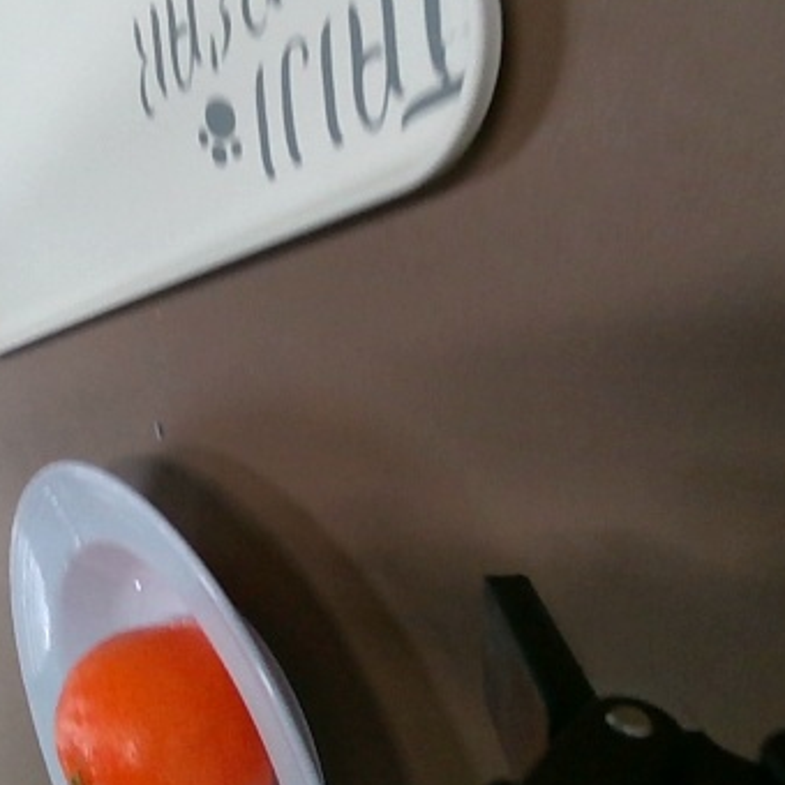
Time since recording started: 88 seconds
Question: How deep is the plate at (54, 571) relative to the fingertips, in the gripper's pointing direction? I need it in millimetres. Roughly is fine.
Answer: 176mm

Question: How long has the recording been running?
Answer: 88 seconds

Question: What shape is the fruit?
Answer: Round

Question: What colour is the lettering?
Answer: Grey

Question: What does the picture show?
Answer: A brown surface with a round orange fruit in a white dish, part of a pale board with grey lettering and a paw print, and a black gripper at the lower right edge.

